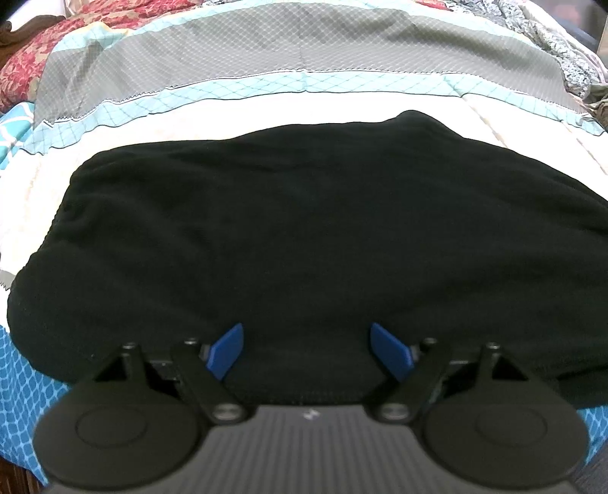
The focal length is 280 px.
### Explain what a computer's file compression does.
File compression encodes data more compactly so that it takes up less storage space.

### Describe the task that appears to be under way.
It looks like a piece of fabric on a bed is being handled, probably to fold or straighten it.

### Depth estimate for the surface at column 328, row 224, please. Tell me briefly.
I'd say 18.0cm.

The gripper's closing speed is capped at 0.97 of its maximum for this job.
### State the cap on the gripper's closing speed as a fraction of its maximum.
The closing speed is capped at 0.97 of its maximum.

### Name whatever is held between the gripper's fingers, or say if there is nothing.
Nothing held

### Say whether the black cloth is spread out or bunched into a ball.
The black cloth is spread out, with a few soft wrinkles.

